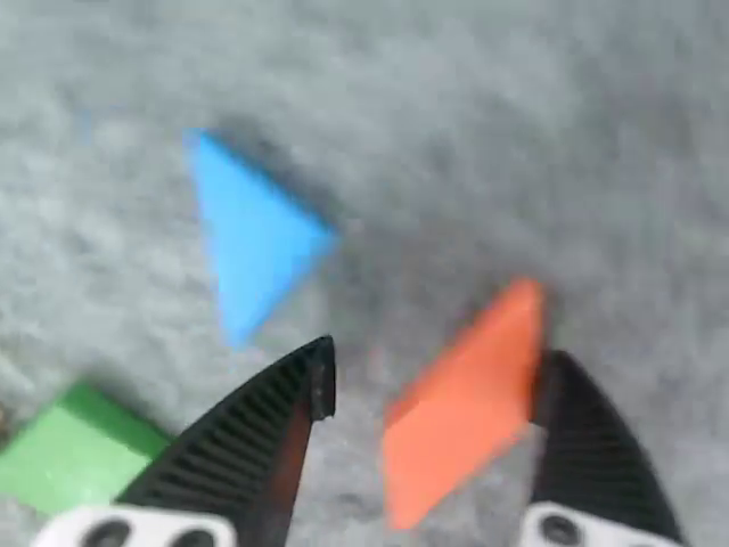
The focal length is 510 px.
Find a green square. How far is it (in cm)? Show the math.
Location: (74, 450)
Edges: (27, 504), (124, 409)
Size in pixels = sqrt((124 - 27)**2 + (504 - 409)**2) = 136 px
True size ~ 3.6 cm
Depth = focal length * true size / size in pixels = 510 * 3.6 / 136 = 13.5 cm
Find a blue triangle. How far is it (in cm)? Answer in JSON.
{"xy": [256, 239], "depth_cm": 10.6}
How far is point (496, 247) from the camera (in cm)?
11.4
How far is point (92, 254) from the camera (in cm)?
11.7
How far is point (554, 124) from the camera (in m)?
0.10
